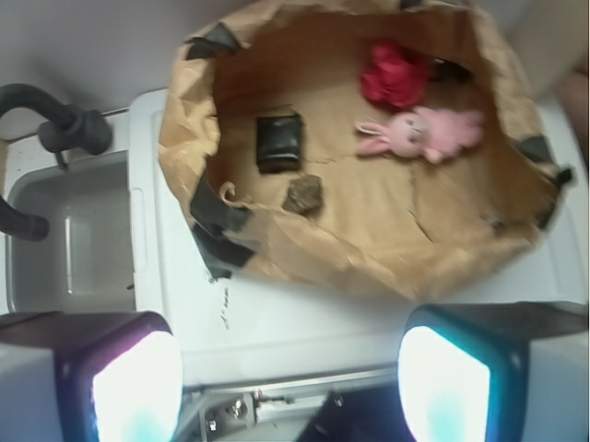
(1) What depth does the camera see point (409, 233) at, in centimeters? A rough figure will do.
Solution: 27 cm
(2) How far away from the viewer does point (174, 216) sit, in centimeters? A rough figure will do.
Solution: 30 cm
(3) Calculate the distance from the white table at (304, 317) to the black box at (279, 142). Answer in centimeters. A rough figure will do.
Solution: 16 cm
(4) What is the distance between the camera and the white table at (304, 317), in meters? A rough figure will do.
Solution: 0.27 m
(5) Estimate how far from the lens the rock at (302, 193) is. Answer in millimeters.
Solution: 256 mm
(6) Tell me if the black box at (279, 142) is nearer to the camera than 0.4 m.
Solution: yes
